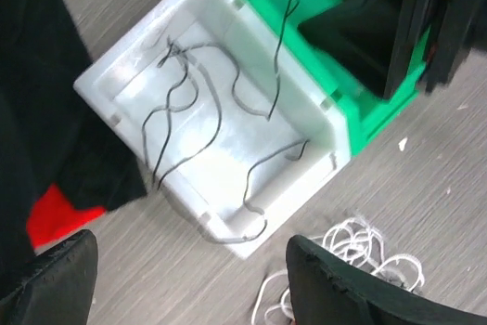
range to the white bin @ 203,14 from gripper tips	22 centimeters
